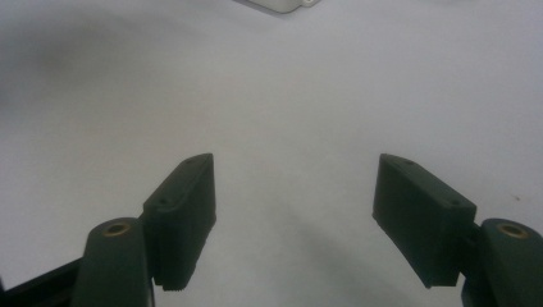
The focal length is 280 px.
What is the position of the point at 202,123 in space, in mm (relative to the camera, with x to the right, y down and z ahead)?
(-50, -22, 204)

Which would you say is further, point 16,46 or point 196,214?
point 16,46

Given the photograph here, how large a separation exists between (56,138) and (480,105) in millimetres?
307

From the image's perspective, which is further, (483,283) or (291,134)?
(291,134)

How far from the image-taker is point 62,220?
17.0 centimetres

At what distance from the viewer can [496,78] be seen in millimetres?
201

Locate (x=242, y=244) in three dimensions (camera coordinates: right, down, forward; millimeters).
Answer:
(-15, 50, 151)

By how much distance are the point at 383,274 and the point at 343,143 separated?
0.080 m

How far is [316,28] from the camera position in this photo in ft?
0.829

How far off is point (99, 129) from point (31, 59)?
14.7cm

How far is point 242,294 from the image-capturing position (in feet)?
0.450

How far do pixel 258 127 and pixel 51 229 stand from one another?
0.467ft

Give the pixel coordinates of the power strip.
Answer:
(275, 4)

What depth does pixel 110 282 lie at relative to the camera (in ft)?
0.164

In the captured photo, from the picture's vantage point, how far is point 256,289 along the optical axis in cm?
13.8

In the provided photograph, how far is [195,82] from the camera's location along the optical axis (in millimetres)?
230

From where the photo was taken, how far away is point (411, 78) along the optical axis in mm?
207

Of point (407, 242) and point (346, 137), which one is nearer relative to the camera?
point (407, 242)
